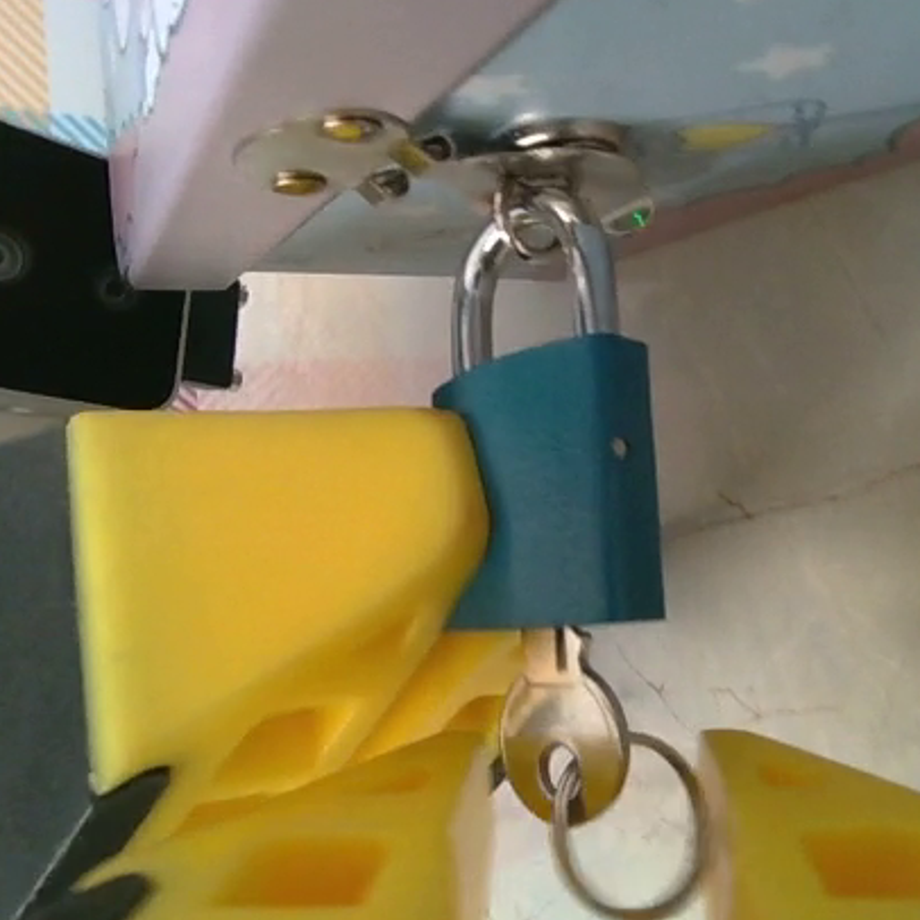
Hey, if I want the gripper to line up with the small blue padlock, should it head down or up in the picture?

up

Ignoring left and right, is the small blue padlock up or down from the silver key in the picture?

up

